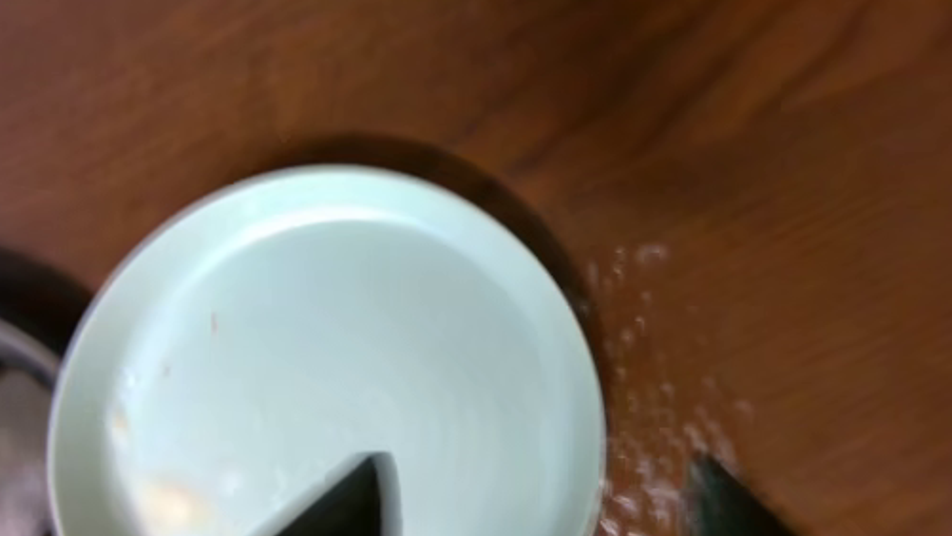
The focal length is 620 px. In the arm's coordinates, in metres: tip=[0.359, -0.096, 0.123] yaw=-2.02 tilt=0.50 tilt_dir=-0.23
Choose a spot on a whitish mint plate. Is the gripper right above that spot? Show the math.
Whitish mint plate: at (325, 400)
Going straight down, the gripper lands at: (575, 398)
Gap right in the image ≈ -0.096 m
Gap up in the image ≈ -0.003 m
Image right, in the arm's axes = (cos(yaw), sin(yaw)) = (cos(-2.02), sin(-2.02)) = (-0.434, -0.901)
Image up, in the arm's axes = (-sin(yaw), cos(yaw)) = (0.901, -0.434)
Move = gap right × image right + gap up × image up = -0.096 × (-0.434, -0.901) + (-0.003) × (0.901, -0.434) = (0.039, 0.088) m
Target = tip + move = (0.359, -0.096) + (0.039, 0.088) = (0.398, -0.008) m
Length of the move = √(0.039² + 0.088²) = 0.096 m
Lined up (within 0.02 m)? 0.096 ≥ 0.02, so no
